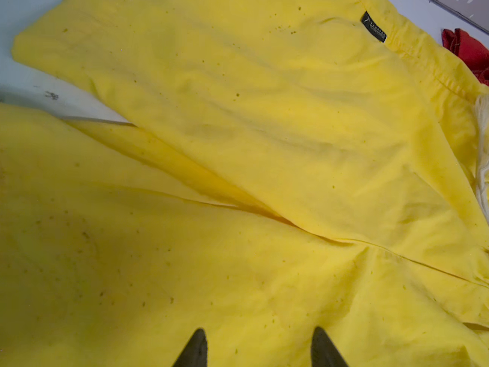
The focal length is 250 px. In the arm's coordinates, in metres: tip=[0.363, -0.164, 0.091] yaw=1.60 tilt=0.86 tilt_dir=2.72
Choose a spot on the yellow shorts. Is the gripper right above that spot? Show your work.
Yellow shorts: pixel (250, 169)
Where the gripper would land: (203, 315)
Error right in the picture ≈ 0.026 m
Error up in the picture ≈ 0.088 m
Picture right, in the arm's axes = (cos(yaw), sin(yaw)) = (cos(1.60), sin(1.60)) = (-0.029, 1.000)
Picture up, in the arm's axes = (-sin(yaw), cos(yaw)) = (-1.000, -0.029)
Move = error right × picture right + error up × picture up = 0.026 × (-0.029, 1.000) + 0.088 × (-1.000, -0.029) = (-0.089, 0.023) m
Goal = tip + move = (0.363, -0.164) + (-0.089, 0.023) = (0.274, -0.141) m
Length of the move = √((-0.089)² + 0.023²) = 0.092 m
Lined up (within 0.02 m)? 0.092 ≥ 0.02, so no
